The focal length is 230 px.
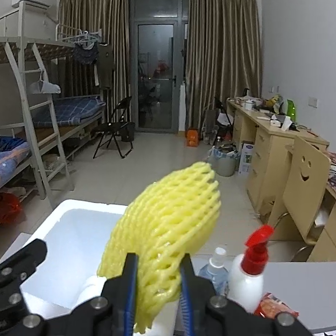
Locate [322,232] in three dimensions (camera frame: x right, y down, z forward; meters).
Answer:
(0.739, 0.272, 0.853)

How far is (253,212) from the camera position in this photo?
1.858 m

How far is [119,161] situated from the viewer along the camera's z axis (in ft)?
8.942

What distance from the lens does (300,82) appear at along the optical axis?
77.84 inches

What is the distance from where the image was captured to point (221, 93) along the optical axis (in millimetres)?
3393

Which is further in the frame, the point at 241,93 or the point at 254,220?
the point at 241,93

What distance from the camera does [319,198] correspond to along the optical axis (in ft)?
2.688

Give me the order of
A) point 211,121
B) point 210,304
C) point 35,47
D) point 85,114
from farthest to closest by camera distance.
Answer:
point 211,121, point 85,114, point 35,47, point 210,304

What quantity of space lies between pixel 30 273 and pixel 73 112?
3.158m

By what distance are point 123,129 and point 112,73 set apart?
1.021 meters

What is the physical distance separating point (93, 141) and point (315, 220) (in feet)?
10.739

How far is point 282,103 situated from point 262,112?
1.265ft

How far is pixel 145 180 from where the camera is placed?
231.2 cm

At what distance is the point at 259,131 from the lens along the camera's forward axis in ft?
5.961

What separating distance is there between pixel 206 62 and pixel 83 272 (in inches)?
138.96

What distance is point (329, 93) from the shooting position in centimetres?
146.3

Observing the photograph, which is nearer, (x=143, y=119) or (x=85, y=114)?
(x=85, y=114)

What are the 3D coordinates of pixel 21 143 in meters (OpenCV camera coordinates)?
(-1.175, -0.243, 1.537)

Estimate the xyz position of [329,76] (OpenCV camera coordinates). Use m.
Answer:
(1.367, -0.834, 1.429)

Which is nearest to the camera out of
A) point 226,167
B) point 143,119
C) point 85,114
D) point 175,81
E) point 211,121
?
point 226,167

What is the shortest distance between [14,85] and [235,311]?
3348 millimetres

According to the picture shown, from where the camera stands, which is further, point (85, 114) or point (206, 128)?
point (206, 128)

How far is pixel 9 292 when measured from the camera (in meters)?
0.086
